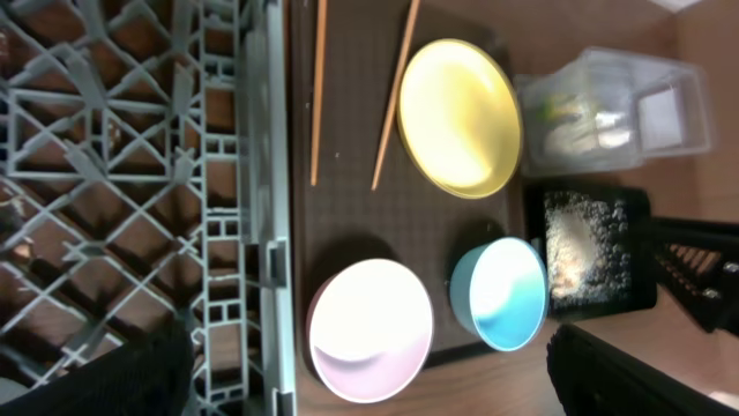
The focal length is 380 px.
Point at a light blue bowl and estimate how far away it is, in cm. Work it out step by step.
Position in the image: (499, 276)
Edges: (498, 239), (498, 349)
Apparent span = 349 - 239 = 110 px
Physical span ≈ 11.9 cm
Distance from the camera = focal length * physical span / apparent span = 380 * 11.9 / 110 = 41.1 cm
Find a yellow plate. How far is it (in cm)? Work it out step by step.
Position in the image: (457, 105)
Edges: (460, 41), (460, 197)
Apparent span = 197 - 41 = 156 px
Physical span ≈ 18.4 cm
Distance from the camera = focal length * physical span / apparent span = 380 * 18.4 / 156 = 44.8 cm
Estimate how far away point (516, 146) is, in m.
0.469
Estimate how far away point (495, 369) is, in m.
0.448
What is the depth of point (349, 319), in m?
0.358
